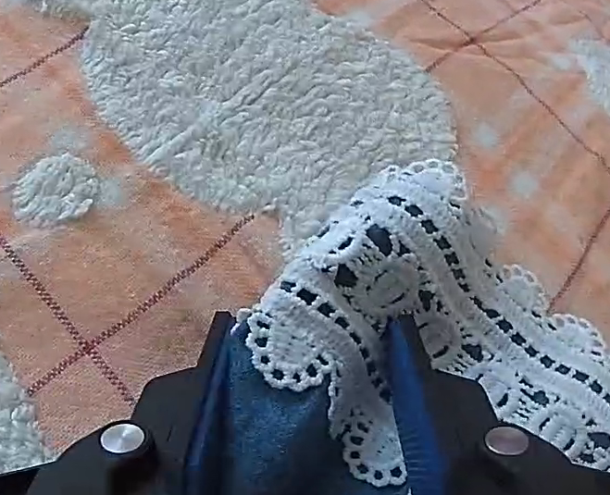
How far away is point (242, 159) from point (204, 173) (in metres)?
0.011

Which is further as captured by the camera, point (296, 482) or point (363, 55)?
point (363, 55)

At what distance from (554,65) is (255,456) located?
0.177 metres

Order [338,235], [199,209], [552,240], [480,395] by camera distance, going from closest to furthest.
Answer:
[480,395]
[338,235]
[199,209]
[552,240]

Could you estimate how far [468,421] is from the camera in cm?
8.5

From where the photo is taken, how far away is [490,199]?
15.8 centimetres

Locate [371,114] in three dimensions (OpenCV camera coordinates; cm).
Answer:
(1.9, -3.8, 16.0)

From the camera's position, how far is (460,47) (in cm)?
18.4

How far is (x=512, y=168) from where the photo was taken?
0.165 metres

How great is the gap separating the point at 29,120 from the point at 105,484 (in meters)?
0.099

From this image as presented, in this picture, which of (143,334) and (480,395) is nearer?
(480,395)

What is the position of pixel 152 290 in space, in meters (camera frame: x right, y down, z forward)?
(-0.034, 0.010, 0.125)

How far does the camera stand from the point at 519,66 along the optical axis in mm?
188

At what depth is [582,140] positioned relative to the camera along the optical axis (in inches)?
7.01

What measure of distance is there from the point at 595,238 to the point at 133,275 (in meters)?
0.134

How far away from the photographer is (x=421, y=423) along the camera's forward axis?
0.087 meters

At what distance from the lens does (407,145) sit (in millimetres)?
158

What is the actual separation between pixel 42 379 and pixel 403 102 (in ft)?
0.410

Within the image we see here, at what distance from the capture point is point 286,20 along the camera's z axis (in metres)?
0.168

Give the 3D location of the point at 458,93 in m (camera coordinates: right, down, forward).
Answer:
(0.049, -0.049, 0.174)

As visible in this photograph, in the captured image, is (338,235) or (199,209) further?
(199,209)

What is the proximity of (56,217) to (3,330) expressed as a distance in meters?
0.030

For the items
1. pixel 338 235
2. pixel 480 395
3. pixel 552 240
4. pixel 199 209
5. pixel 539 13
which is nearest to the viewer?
pixel 480 395
